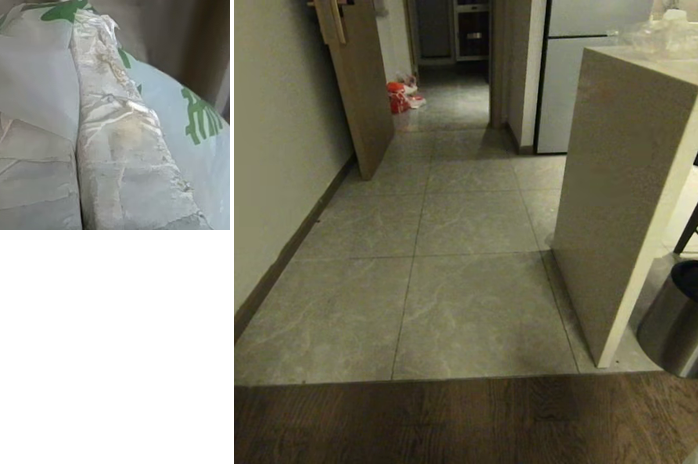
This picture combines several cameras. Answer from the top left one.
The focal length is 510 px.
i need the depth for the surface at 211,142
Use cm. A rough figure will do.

Looks like 27 centimetres.

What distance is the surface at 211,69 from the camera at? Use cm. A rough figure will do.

Around 87 centimetres.

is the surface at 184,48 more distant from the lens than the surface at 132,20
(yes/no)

No

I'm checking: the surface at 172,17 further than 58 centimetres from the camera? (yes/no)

Yes

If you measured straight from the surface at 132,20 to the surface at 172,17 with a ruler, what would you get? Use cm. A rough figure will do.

approx 23 centimetres

